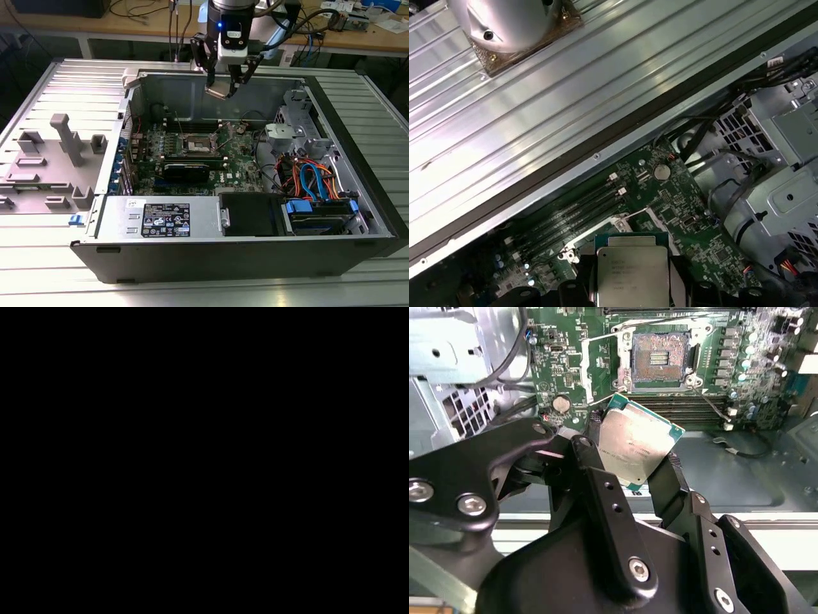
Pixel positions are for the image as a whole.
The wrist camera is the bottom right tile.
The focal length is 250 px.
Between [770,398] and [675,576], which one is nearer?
[675,576]

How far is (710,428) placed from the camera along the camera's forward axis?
321 mm

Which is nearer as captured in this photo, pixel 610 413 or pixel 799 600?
pixel 799 600

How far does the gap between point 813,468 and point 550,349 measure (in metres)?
0.280

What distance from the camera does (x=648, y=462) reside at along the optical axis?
5.94 inches

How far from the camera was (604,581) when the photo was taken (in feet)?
0.208

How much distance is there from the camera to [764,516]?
0.201m

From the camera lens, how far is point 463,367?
8.00 inches

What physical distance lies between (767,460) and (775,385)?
89 millimetres

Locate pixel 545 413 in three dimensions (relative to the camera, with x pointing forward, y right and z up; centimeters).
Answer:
(31.0, -8.3, 5.5)

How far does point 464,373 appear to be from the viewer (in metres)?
0.206

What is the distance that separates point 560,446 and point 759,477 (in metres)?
0.224

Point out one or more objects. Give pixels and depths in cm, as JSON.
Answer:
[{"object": "cpu", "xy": [636, 444], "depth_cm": 14.5}]

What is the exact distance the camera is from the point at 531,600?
52 millimetres

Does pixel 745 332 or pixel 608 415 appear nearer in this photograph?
pixel 608 415

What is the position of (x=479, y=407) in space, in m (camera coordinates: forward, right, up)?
(0.292, -0.155, 0.060)

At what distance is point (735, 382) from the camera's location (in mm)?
287

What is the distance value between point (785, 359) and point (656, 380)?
5.49 inches
